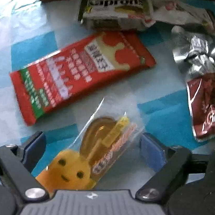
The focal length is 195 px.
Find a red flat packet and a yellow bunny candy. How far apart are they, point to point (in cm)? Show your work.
Red flat packet: pixel (80, 72), depth ≈ 17.4 cm
Yellow bunny candy: pixel (90, 160), depth ≈ 14.0 cm
Offset in the image plane ≈ 6.9 cm
Depth offset = 17.4 - 14.0 = 3.4 cm
Total distance = √(offset in the image plane² + depth offset²) = √(6.9² + 3.4²) = 7.7 cm
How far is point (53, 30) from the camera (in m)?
0.212
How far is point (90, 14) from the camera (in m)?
0.185
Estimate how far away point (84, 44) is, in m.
0.188
